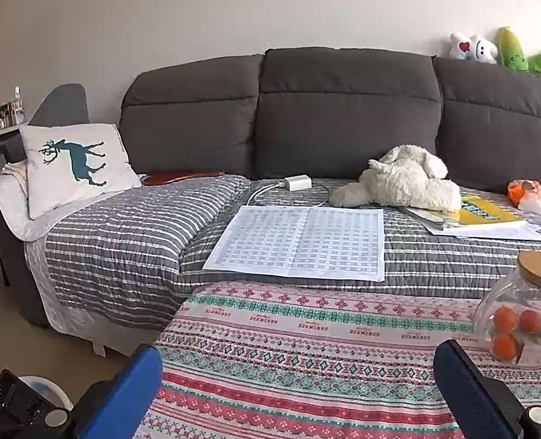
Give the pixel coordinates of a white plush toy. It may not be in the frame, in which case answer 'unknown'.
(405, 180)
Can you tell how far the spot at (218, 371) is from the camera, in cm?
36.0 cm
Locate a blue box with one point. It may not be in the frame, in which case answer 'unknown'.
unknown
